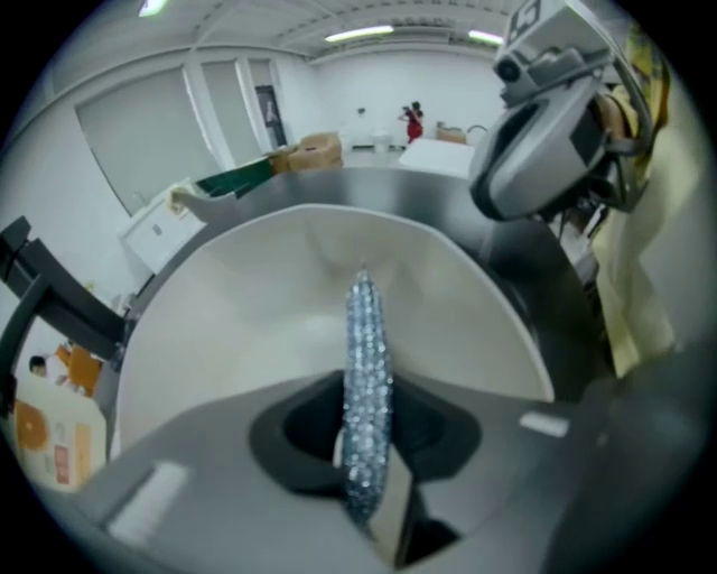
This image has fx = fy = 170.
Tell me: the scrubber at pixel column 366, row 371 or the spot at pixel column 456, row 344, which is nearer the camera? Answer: scrubber at pixel column 366, row 371
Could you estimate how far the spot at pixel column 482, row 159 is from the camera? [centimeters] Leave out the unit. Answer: 6.7
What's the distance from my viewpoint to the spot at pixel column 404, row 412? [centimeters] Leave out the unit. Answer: 6.7
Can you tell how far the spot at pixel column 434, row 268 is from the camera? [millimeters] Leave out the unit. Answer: 116
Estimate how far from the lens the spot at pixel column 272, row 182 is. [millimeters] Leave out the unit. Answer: 272
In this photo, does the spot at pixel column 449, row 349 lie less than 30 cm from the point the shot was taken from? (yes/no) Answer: Yes
